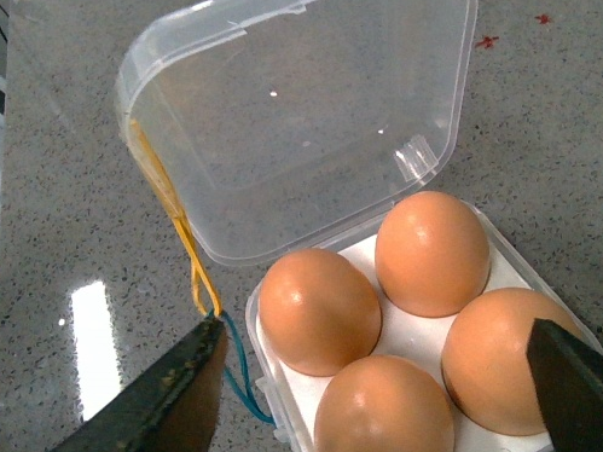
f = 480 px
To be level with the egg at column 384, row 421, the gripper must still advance 0.5 inches.
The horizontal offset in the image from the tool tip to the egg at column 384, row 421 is 0.3 inches right.
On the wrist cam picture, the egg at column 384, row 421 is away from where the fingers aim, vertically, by 1.7 inches down.
